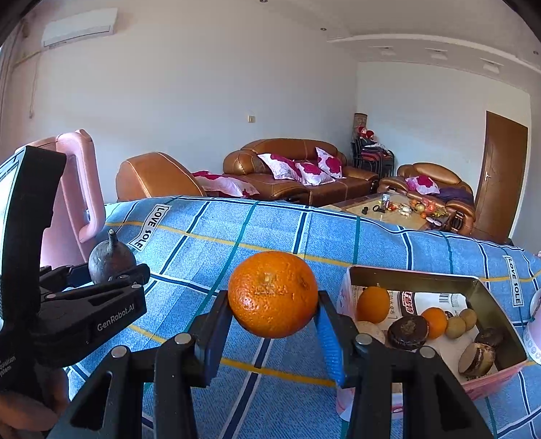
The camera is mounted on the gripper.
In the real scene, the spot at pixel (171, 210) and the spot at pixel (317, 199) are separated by 6.5 feet, point to point.
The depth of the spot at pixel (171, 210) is 1.1 feet.
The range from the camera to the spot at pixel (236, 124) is 8.1 feet.
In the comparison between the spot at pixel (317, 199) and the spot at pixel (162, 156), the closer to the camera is the spot at pixel (162, 156).
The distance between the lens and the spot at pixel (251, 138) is 8.7 feet.
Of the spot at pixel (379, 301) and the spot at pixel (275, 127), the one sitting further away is the spot at pixel (275, 127).
